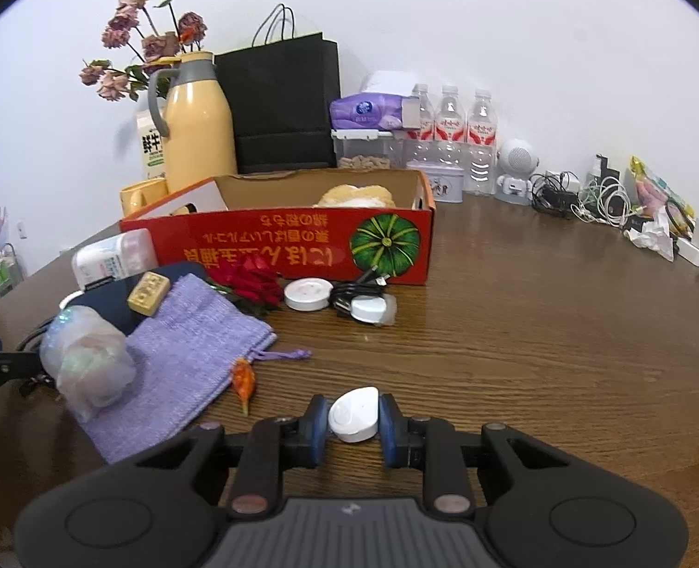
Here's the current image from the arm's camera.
- Depth of pixel [506, 98] from the viewer?
[1] 93.7 in
[2] 23.4 in
[3] 59.0 in
[4] 37.1 in
- [2]
- Work out how far the red box near [277, 253] is from the camera's viewpoint.
[1] 12.2 in
[2] 8.4 in
- [1]
- Which is nearer to the camera, would you say: pixel [510, 46] or pixel [514, 420]?
[1] pixel [510, 46]
[2] pixel [514, 420]
- [2]
- Say which is nearer to the lens: pixel [625, 287] or pixel [395, 429].
[1] pixel [395, 429]
[2] pixel [625, 287]
- [1]
- Taking 50 in as the threshold, is pixel [494, 72] beyond it from the camera?
[1] Yes
[2] No
- [2]
- what is distance of pixel [303, 534] to the camera
[1] 1.0 in
[2] 1.7 in
[3] 3.0 in
- [2]
